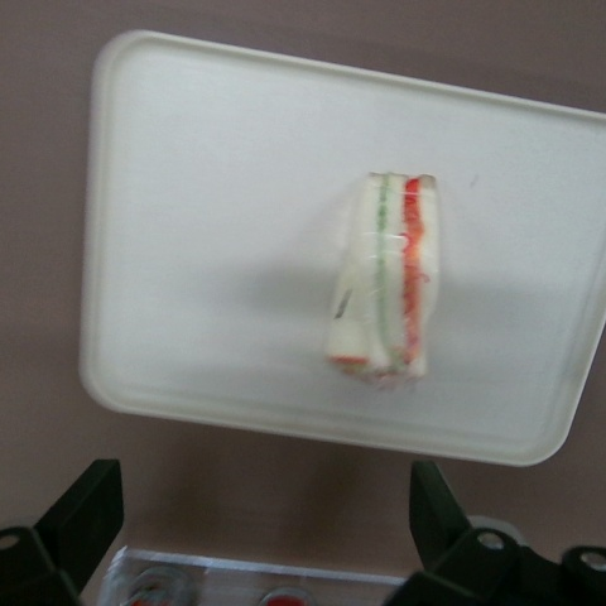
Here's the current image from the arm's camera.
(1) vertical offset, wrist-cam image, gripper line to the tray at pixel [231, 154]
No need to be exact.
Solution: Up 128 mm.
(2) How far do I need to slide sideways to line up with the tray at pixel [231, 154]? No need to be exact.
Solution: Left 38 mm.
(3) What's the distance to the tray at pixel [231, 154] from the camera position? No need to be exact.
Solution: 334 mm.
